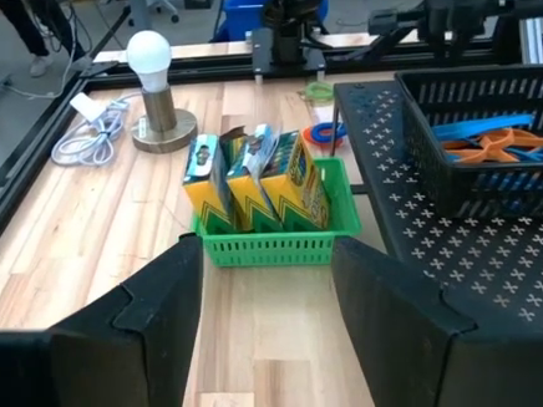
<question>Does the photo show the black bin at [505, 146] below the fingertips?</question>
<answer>nope</answer>
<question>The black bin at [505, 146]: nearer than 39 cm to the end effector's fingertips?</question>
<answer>yep</answer>
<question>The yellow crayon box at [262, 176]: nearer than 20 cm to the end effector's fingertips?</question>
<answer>nope</answer>
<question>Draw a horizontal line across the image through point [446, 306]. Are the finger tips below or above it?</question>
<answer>above</answer>
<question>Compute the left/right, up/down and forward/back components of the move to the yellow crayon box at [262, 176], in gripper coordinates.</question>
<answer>right: 1.4 cm, then down: 6.0 cm, then forward: 24.9 cm</answer>
